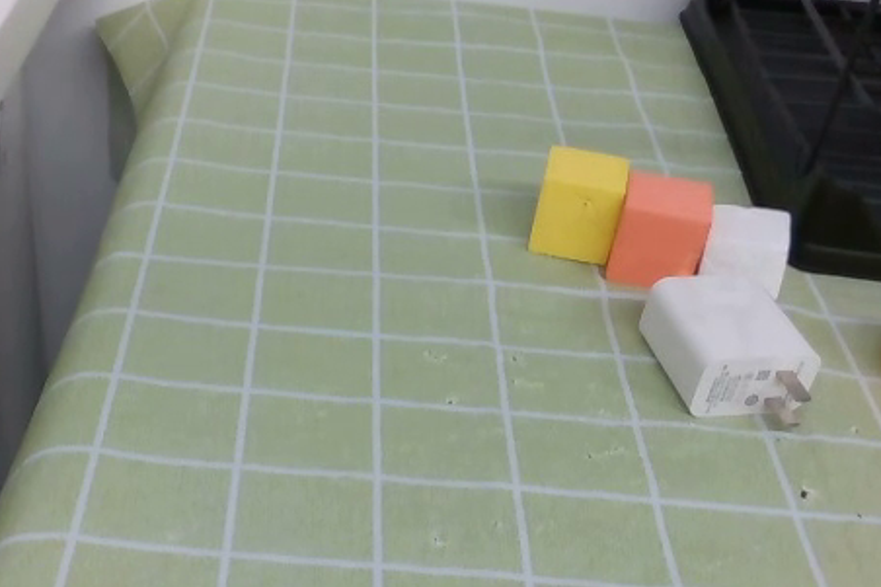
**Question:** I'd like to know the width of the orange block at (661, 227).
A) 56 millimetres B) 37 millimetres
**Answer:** B)

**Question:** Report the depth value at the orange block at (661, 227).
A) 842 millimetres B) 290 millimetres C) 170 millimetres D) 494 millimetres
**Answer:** D)

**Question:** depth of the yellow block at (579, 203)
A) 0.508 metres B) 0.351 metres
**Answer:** A)

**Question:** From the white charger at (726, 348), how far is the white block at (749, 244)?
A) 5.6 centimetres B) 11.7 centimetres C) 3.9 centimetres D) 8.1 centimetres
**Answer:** D)

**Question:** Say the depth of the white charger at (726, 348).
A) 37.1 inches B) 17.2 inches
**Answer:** B)

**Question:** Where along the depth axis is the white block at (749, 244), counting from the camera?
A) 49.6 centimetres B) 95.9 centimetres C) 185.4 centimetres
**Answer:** A)

